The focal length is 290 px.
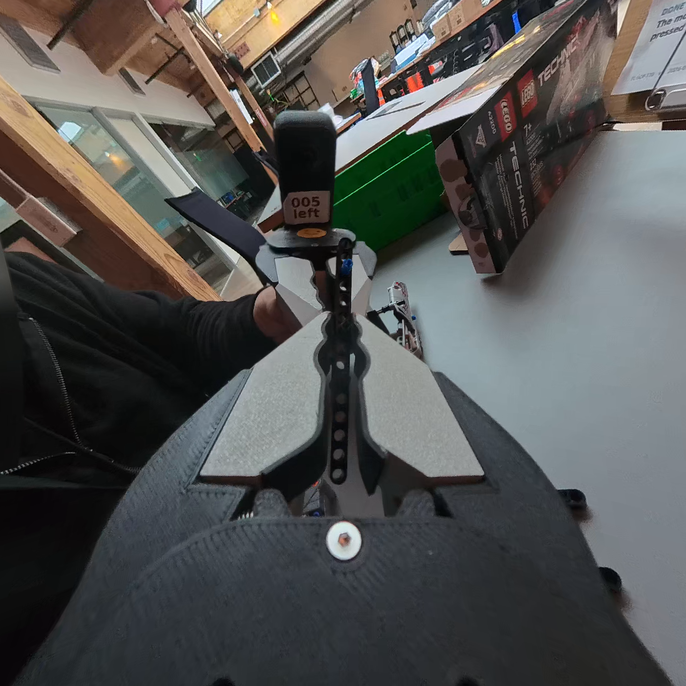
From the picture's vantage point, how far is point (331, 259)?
21.7 centimetres

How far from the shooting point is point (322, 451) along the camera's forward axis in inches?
3.02

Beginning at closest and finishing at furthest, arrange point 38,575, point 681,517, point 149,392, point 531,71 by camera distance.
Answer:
1. point 681,517
2. point 38,575
3. point 531,71
4. point 149,392

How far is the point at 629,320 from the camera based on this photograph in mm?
198

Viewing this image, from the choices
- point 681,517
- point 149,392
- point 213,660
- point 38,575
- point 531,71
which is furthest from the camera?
point 149,392

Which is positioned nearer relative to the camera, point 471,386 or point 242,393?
point 242,393

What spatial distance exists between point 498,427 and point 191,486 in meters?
0.07

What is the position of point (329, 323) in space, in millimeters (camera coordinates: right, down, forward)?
(-6, -8, 126)

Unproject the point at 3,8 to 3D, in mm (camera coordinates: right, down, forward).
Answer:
(-3271, -3223, 2769)

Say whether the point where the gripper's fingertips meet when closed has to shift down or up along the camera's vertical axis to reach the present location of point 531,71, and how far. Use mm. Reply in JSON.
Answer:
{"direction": "up", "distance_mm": 234}

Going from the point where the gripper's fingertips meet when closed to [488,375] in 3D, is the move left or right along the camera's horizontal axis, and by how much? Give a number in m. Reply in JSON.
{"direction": "right", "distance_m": 0.114}

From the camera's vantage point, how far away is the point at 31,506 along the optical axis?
24.2 centimetres

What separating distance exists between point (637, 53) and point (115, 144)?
5.18 meters

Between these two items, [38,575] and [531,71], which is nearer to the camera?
[38,575]

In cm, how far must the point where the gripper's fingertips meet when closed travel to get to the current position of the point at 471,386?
13.4

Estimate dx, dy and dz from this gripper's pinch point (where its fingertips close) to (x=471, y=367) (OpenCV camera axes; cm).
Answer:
(10.6, 3.5, 8.5)

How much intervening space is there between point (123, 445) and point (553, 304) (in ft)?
1.52

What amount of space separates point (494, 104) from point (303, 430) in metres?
0.31

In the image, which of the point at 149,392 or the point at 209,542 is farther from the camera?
the point at 149,392

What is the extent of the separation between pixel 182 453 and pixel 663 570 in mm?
194

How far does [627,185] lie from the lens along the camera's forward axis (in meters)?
0.29

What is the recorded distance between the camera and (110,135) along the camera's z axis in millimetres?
3586

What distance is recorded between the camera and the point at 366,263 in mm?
208

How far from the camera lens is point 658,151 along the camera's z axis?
29.9 cm

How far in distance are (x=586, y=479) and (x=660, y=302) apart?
13.9 cm

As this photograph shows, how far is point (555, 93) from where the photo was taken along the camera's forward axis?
294 mm

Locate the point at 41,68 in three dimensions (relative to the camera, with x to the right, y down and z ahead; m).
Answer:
(-3.055, -2.784, 2.914)
